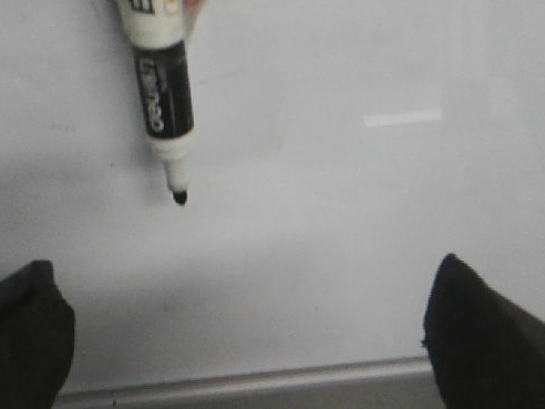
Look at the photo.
nearest to cam (the spot at pixel (173, 71)|the spot at pixel (103, 271)) ... the spot at pixel (173, 71)
sensor-to-spot at pixel (229, 41) distance ... 17 centimetres
nearest pick (the spot at pixel (201, 283), the spot at pixel (203, 31)) ... the spot at pixel (203, 31)
the spot at pixel (290, 229) distance from viewpoint ... 23 centimetres
